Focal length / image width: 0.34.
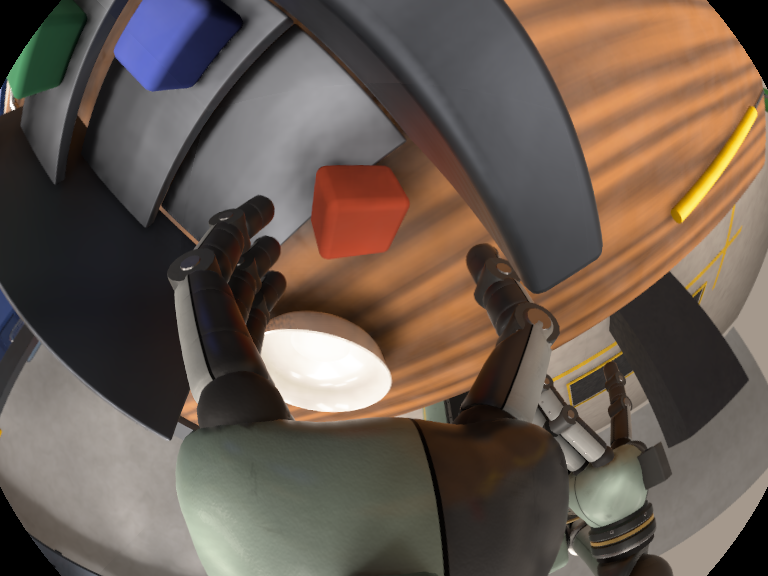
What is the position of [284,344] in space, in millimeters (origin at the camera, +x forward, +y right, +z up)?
(284, -116, -66)

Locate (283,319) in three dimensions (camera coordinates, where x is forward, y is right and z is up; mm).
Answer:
(219, -89, -28)

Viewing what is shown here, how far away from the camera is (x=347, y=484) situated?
25mm

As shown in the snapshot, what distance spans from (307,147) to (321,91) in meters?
0.038

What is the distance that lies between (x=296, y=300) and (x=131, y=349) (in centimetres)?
16.7

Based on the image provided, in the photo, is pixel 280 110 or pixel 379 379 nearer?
pixel 280 110

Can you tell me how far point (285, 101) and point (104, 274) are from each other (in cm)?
16.6

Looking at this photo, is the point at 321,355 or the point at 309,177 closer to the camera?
the point at 309,177

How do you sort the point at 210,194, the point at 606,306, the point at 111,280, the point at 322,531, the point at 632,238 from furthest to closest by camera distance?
the point at 606,306, the point at 632,238, the point at 210,194, the point at 111,280, the point at 322,531

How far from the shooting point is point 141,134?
3.78 inches

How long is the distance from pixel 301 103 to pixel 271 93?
0.072 ft

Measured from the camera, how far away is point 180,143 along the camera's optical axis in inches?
4.22

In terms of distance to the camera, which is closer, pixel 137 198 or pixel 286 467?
pixel 286 467

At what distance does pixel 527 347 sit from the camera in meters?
0.077

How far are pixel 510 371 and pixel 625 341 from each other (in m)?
2.284

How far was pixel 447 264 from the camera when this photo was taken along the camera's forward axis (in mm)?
229

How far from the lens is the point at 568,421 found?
5.33 inches

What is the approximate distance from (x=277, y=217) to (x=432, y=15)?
187mm

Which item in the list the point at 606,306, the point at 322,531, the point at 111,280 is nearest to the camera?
the point at 322,531

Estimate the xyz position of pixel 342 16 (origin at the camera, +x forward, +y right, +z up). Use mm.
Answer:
(11, -3, 20)

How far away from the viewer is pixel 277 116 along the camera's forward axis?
130 millimetres

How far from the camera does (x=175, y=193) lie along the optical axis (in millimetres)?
154

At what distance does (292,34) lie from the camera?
96 mm
